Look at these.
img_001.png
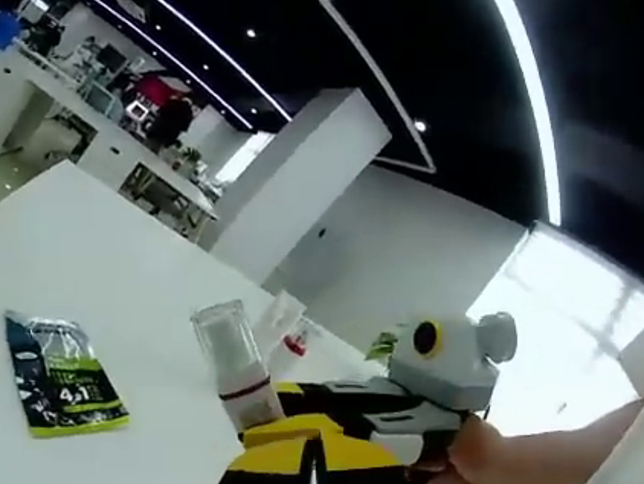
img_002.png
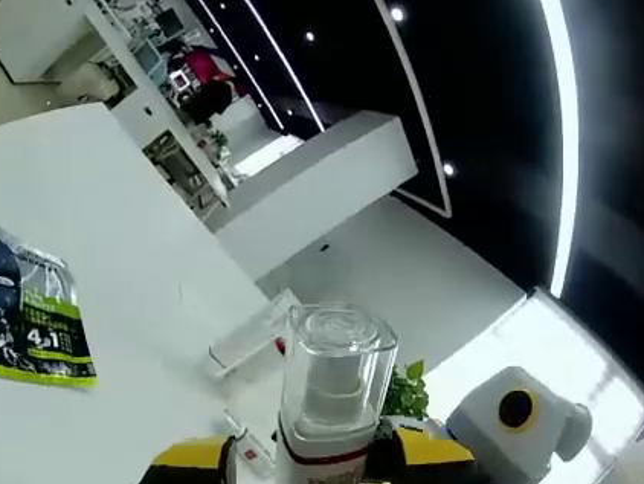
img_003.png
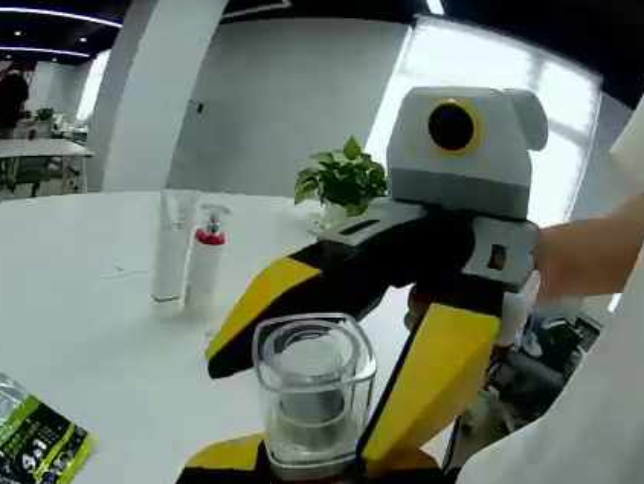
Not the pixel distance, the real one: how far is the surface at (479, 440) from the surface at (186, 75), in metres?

Best guess: 3.4 meters.

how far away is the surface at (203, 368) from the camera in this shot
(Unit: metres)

It's 0.3 meters away.

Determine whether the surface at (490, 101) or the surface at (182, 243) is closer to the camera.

The surface at (490, 101) is the nearer one.

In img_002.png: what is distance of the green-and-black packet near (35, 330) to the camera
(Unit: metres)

Roughly 0.2 meters.

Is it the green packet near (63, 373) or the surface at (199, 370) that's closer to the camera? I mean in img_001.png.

The green packet near (63, 373), it seems.

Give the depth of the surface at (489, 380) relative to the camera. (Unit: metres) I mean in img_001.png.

It's roughly 0.2 meters from the lens.

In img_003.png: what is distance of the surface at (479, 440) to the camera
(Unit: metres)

Approximately 1.3 meters.

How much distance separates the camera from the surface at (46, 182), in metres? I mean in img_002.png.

I'd estimate 0.3 meters.

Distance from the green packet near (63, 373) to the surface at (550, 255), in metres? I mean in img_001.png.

~3.2 meters

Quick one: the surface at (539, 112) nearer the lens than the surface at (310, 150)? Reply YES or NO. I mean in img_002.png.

YES

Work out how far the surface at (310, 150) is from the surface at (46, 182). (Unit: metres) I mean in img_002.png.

~2.9 meters

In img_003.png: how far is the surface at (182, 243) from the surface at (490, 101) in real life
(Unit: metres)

0.4 meters or so.

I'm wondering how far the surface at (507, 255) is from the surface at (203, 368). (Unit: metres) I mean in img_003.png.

Best guess: 0.4 meters.

